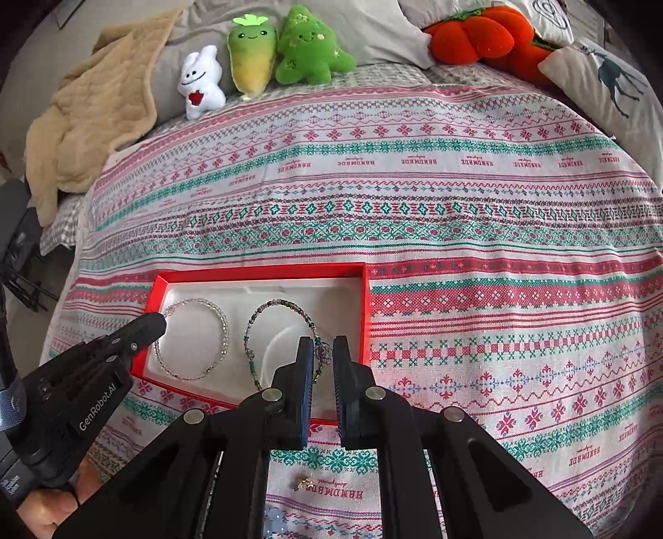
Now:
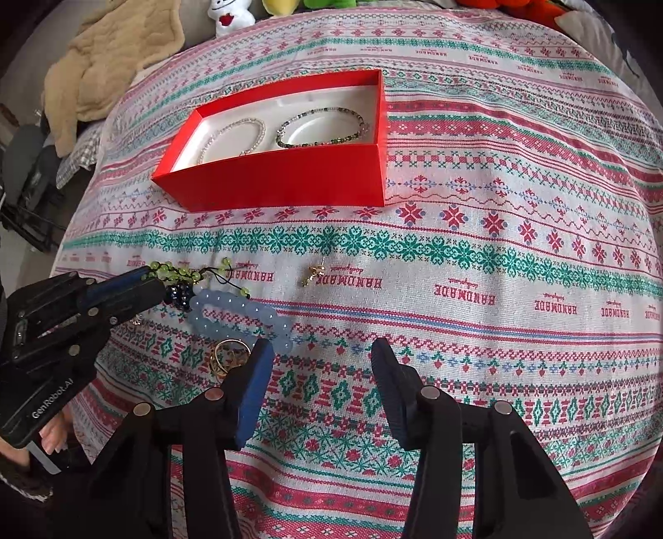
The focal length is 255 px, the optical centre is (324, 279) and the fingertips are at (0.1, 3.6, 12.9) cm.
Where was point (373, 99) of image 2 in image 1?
[357, 300]
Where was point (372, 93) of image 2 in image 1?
[356, 289]
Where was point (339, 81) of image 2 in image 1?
[315, 271]
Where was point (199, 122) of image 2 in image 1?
[165, 289]
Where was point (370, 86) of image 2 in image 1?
[352, 279]
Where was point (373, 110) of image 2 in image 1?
[358, 318]
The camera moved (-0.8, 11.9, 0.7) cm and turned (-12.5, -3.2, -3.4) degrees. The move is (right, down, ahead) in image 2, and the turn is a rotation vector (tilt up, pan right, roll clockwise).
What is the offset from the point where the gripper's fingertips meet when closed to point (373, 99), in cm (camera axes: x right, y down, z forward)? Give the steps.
Same point in image 1: (357, 300)
Lens distortion: too large to triangulate
Depth by eye ≈ 15.5 cm
Right of the camera ≈ 3.7 cm
Down from the camera ≈ -13.6 cm
From the fingertips = (right, down, depth) - fingertips = (3.7, -13.6, 15.5) - (0.1, 3.6, 12.9) = (3.6, -17.2, 2.6) cm
Is that point where the fingertips would close? no
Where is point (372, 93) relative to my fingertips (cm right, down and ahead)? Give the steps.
Same point in image 1: (356, 289)
Lens distortion: too large to triangulate
Depth by eye ≈ 15.6 cm
Right of the camera ≈ 3.7 cm
Down from the camera ≈ -14.5 cm
From the fingertips = (right, down, depth) - fingertips = (3.7, -14.5, 15.6) - (0.1, 3.6, 12.9) = (3.6, -18.1, 2.7) cm
Is that point where the fingertips would close? no
